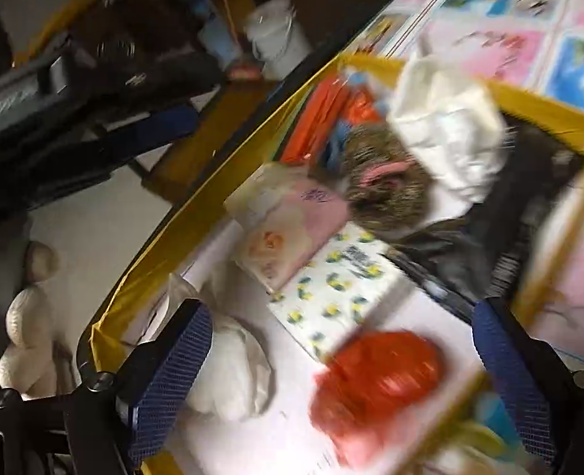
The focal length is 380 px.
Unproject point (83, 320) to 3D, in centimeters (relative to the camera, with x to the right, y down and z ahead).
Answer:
(-95.9, 39.2, 154.7)

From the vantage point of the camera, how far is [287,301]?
20.9 centimetres

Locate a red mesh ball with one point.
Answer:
(380, 380)

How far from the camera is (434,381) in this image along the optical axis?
0.509 ft

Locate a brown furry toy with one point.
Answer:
(386, 190)

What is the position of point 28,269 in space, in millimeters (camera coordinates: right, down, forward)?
(-145, 21, 174)

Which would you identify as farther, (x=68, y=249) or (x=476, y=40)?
(x=68, y=249)

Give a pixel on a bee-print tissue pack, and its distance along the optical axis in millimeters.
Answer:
(342, 299), 196 millimeters

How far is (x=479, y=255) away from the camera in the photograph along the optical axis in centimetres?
14.8

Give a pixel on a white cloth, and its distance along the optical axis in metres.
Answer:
(451, 131), 0.181 metres

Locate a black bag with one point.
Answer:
(517, 221)

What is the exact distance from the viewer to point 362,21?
0.358 m

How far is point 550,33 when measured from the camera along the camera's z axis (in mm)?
229

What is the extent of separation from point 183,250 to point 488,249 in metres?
0.214

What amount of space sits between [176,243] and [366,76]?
0.641ft

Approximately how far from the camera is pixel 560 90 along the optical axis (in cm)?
20.2

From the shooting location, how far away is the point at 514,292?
143 mm

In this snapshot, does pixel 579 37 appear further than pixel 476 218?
Yes

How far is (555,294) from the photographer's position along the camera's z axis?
152 millimetres

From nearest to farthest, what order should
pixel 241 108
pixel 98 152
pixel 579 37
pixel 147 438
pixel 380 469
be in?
pixel 147 438, pixel 380 469, pixel 98 152, pixel 579 37, pixel 241 108

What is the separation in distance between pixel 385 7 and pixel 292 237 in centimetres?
29.6

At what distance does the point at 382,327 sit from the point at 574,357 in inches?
3.82

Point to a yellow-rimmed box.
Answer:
[548,109]
